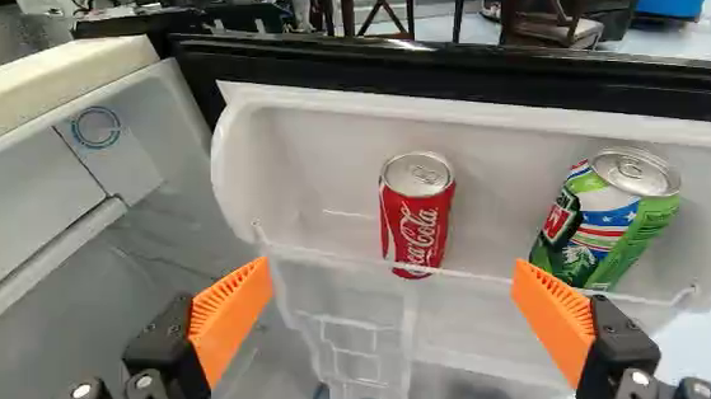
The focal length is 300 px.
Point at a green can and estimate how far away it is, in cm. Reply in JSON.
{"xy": [606, 217], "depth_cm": 19.0}
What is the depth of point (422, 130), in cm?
24.0
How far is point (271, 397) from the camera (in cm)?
69.3
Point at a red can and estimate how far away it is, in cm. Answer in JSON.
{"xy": [417, 214], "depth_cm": 21.3}
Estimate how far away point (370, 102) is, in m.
0.224
